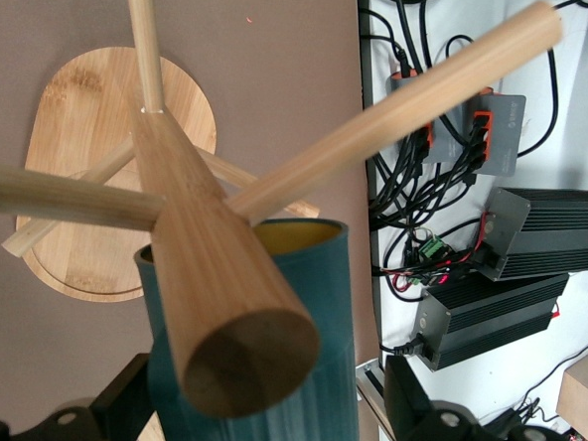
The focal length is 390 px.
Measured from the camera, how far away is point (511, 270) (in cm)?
52.4

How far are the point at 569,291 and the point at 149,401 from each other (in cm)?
85.3

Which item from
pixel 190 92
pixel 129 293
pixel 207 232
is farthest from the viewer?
pixel 129 293

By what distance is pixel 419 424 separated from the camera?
10.2 cm

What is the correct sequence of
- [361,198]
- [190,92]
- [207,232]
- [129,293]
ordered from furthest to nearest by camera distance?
1. [361,198]
2. [129,293]
3. [190,92]
4. [207,232]

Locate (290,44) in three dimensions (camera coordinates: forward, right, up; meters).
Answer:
(0.330, -0.003, 0.150)

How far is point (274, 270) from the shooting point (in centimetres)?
6.8

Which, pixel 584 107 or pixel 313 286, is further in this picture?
pixel 584 107

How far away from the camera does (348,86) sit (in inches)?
14.49

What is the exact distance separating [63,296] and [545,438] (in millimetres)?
369

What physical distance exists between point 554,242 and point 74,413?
611 mm

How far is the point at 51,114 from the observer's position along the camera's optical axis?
0.897 feet

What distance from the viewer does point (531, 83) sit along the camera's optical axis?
0.469m

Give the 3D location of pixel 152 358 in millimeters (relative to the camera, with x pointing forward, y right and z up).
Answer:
(100, -37, -36)

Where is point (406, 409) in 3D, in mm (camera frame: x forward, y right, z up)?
(116, 35, -58)

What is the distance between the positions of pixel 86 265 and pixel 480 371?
2.389 ft

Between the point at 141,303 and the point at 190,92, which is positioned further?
the point at 141,303

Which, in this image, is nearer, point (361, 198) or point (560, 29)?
point (560, 29)

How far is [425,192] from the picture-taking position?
0.437 meters

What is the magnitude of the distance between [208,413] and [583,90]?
638mm

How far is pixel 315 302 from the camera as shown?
0.100m

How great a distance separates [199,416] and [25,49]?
28.4 centimetres

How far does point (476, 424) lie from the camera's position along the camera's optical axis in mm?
107
